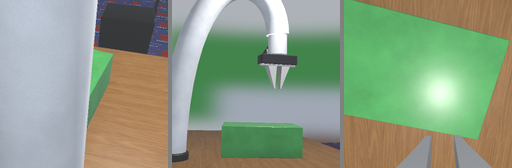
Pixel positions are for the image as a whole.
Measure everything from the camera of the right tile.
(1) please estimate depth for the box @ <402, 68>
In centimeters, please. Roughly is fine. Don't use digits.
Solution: Twenty-three centimetres
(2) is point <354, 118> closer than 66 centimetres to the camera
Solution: Yes
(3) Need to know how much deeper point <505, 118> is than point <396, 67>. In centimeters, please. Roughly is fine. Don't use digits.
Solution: Eleven centimetres
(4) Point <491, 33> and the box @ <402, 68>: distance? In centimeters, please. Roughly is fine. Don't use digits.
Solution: Seventeen centimetres
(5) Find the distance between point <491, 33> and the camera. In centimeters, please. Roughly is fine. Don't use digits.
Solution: Thirty centimetres
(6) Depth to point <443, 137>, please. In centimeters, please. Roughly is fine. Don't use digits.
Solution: Thirty-six centimetres
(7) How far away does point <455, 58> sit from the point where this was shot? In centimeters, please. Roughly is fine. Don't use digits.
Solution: Twenty-two centimetres
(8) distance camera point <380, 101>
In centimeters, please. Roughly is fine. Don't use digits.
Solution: Twenty-five centimetres
